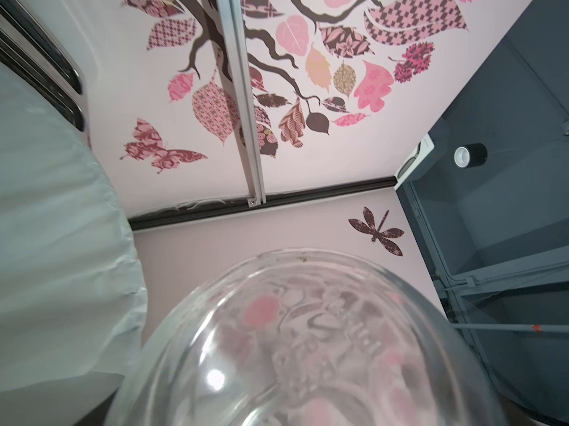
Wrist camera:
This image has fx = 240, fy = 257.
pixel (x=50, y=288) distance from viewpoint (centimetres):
22
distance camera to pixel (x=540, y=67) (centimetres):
197
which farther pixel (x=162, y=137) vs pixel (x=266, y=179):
pixel (x=266, y=179)
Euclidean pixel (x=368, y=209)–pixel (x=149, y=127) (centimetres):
73
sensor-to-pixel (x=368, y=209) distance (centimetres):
88
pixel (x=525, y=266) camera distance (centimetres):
191
